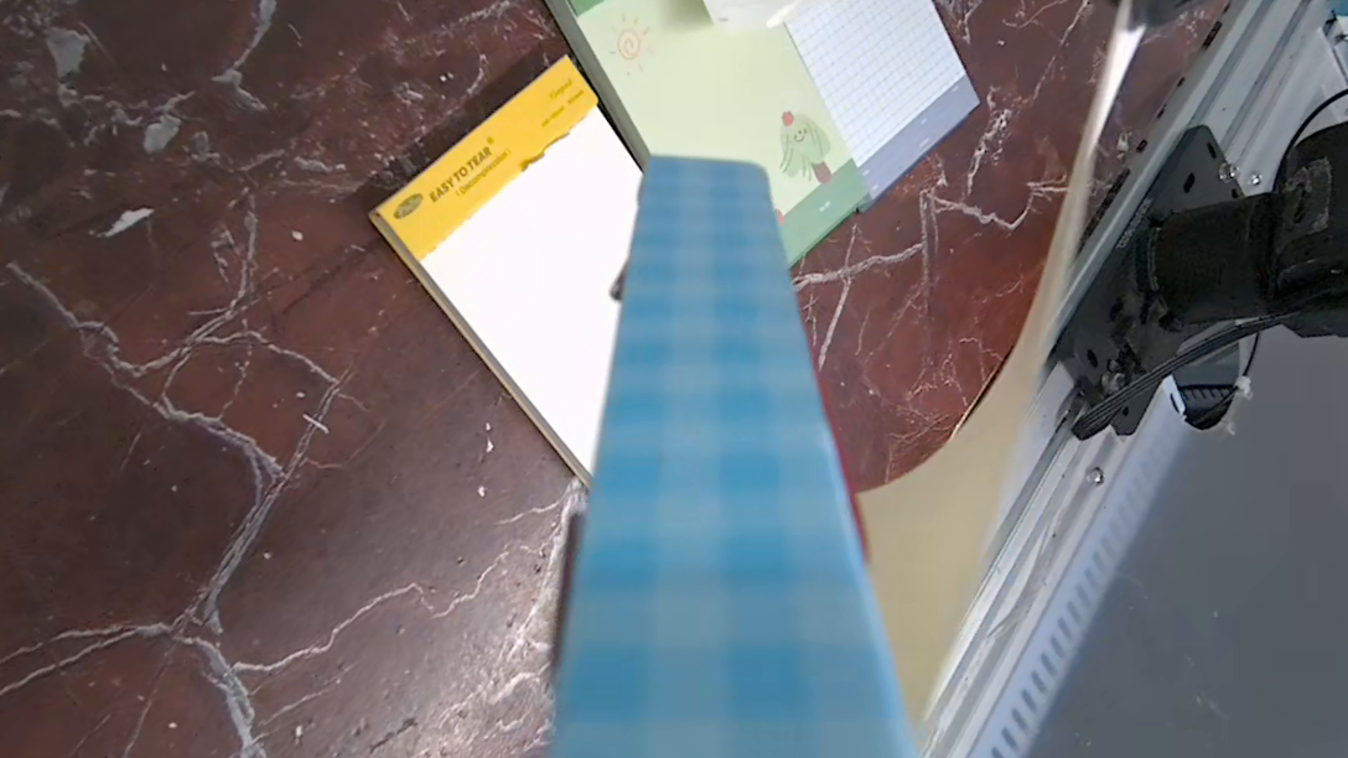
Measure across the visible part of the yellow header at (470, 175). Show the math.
Actual span ≈ 9.2 cm
Edge pixels: (392, 239), (586, 82)
Span in pixels = √((586 − 392)² + (239 − 82)²) = 250 px
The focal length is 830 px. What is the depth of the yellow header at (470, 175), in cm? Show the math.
Depth = focal length × actual span ÷ span in pixels = 830 × 9.2 ÷ 250 = 30.5 cm
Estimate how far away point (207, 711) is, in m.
0.26
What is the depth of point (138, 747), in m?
0.25
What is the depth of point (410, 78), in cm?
29.8
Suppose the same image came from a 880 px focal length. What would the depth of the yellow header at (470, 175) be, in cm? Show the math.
Depth = focal length × actual span ÷ span in pixels = 880 × 9.2 ÷ 250 = 32.4 cm
